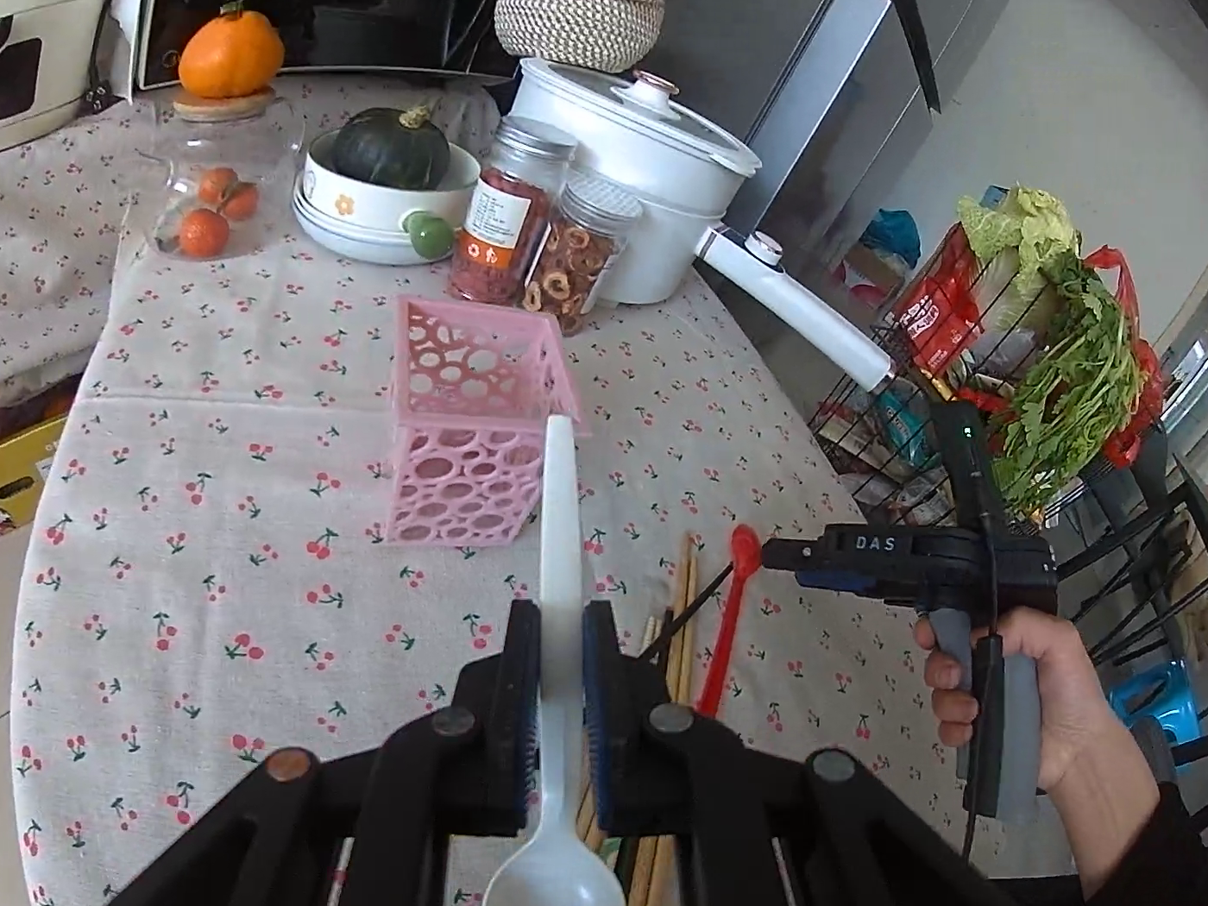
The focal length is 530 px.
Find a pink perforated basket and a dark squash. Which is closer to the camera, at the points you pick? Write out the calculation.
Pink perforated basket: at (480, 425), depth: about 18.7 cm
Dark squash: at (390, 150), depth: about 32.9 cm
Depths: 18.7 < 32.9
Closer to the camera: pink perforated basket
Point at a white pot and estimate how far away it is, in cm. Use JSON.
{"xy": [635, 166], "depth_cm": 34.3}
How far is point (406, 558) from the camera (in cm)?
25.3
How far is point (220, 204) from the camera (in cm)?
32.7
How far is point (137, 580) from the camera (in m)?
0.187
